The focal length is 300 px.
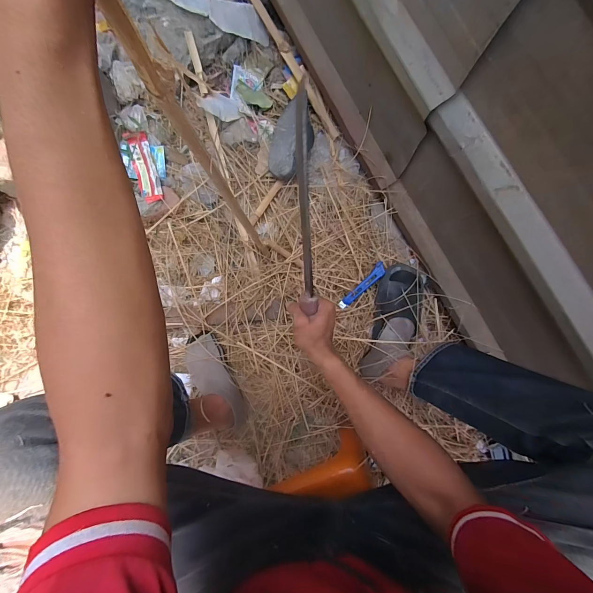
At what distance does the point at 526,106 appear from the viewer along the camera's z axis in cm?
42.4

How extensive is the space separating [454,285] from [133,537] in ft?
2.469

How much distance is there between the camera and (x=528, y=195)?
0.476 metres

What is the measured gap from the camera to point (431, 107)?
1.678 feet

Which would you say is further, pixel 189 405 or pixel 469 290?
pixel 469 290

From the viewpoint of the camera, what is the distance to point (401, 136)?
0.659 m

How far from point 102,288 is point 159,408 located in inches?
4.17

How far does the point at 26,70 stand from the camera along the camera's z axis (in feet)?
0.427

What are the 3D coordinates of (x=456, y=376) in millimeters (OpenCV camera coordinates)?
(307, 153, 566)

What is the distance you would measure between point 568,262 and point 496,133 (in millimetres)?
236

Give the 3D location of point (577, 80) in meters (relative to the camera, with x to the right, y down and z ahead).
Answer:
(0.340, -0.261, 0.358)

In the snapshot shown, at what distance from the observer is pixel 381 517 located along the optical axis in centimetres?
45.0

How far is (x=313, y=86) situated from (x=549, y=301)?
80.7 cm

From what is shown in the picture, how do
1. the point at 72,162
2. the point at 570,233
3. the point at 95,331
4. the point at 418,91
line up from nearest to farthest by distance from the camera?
the point at 72,162
the point at 95,331
the point at 570,233
the point at 418,91

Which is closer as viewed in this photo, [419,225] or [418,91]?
[418,91]

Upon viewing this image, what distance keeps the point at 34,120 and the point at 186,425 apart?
1.748 ft

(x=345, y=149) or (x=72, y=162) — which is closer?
(x=72, y=162)

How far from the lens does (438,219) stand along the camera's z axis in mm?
703

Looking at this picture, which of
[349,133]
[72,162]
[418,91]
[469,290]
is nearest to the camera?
[72,162]

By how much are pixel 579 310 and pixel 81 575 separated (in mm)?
653

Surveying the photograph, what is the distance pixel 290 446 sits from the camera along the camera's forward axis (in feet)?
2.457

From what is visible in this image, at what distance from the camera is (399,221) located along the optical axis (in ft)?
2.526

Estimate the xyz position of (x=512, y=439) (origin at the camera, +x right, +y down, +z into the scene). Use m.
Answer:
(0.343, 0.227, 0.469)
